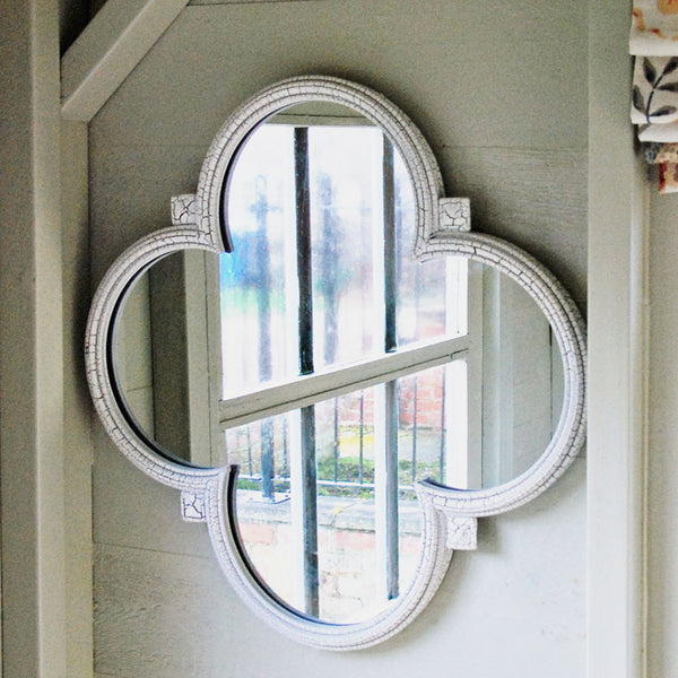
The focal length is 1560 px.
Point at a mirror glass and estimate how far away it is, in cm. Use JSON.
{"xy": [333, 364], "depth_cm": 215.9}
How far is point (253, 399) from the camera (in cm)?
218.6
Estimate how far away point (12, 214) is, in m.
2.165
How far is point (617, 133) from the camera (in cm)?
182.0
